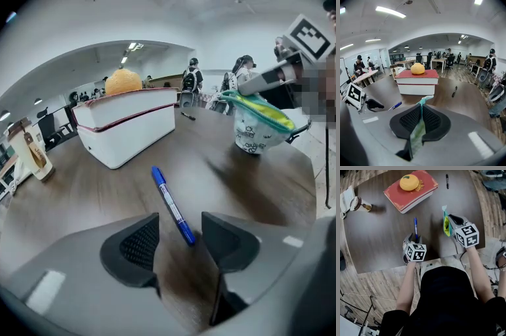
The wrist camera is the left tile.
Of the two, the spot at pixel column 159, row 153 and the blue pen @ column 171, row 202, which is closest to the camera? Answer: the blue pen @ column 171, row 202
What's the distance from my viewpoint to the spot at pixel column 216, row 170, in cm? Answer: 18.4 cm
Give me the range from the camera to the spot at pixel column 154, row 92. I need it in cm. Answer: 20.9 cm
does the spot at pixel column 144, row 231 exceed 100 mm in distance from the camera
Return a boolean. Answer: false
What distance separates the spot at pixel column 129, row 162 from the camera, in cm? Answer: 22.9 cm
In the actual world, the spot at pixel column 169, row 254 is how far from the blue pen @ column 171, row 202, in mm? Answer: 67 mm
